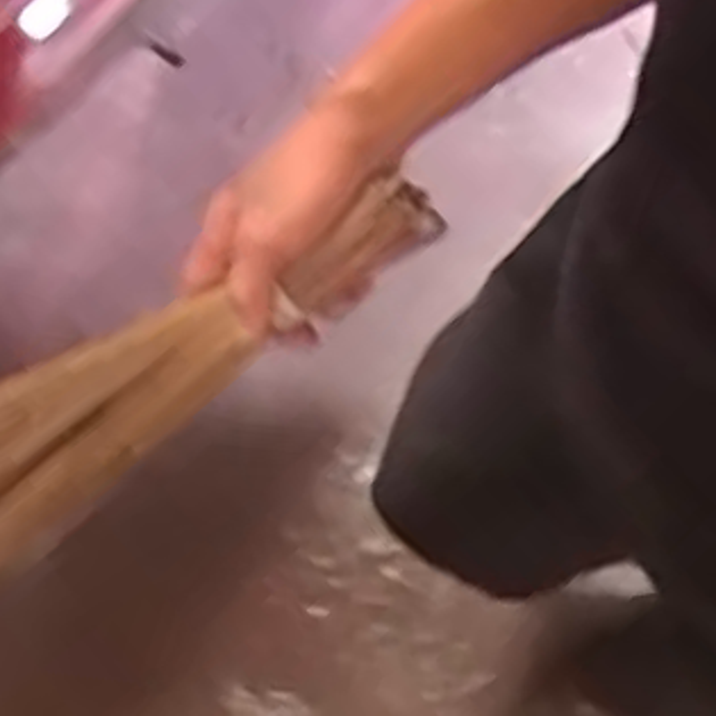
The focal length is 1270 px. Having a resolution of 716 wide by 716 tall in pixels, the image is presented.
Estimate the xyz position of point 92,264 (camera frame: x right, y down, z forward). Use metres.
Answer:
(-0.331, -0.116, 1.569)

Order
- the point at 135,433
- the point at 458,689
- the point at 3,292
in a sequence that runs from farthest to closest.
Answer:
the point at 3,292
the point at 458,689
the point at 135,433

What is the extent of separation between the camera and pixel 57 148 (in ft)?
4.90

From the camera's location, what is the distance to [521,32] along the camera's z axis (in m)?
0.56

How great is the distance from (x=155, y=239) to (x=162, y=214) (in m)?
0.03

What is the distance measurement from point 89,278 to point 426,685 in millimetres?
634

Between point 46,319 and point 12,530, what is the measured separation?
2.699 feet

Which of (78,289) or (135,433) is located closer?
(135,433)

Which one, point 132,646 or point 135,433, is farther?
point 132,646

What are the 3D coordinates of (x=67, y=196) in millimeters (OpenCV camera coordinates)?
(-354, -196, 1526)

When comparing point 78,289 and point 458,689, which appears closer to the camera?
point 458,689

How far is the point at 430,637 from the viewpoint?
4.519ft

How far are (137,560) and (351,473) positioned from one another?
0.29 metres

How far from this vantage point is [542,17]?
55.4cm

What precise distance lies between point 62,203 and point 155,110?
0.17 metres

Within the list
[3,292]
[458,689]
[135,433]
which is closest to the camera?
[135,433]

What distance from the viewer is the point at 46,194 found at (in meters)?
1.51

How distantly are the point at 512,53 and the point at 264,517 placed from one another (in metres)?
1.11

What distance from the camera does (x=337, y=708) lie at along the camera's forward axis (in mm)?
1352

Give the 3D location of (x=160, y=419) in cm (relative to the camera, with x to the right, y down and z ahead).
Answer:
(-11.2, 3.4, 72.1)

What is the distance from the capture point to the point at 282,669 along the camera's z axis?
137.3cm

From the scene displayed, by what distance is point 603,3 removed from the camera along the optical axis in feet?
1.82

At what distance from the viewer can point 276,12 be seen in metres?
1.67
